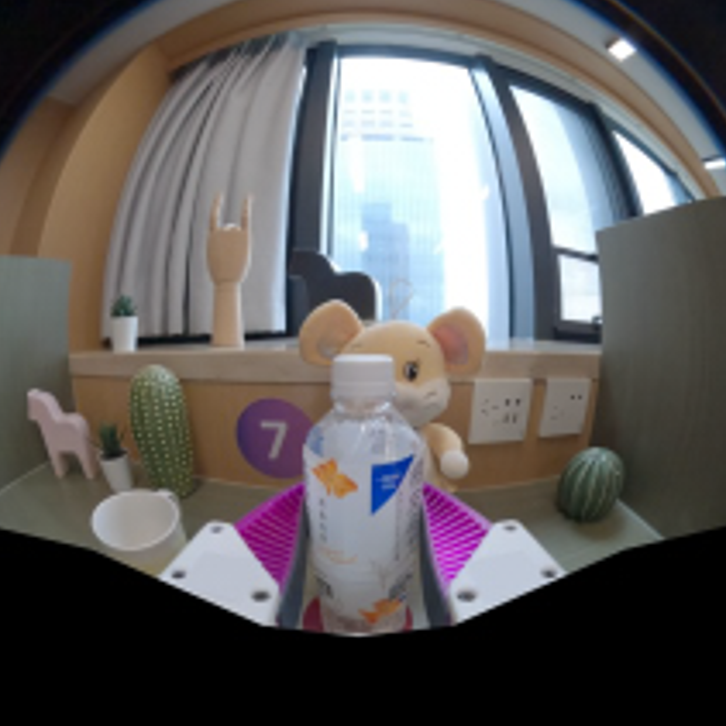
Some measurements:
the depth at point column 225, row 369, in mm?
376 mm

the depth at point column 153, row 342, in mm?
664 mm

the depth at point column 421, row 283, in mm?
1009 mm

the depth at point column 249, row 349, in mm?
375 mm

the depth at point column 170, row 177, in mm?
613 mm

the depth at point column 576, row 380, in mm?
362 mm

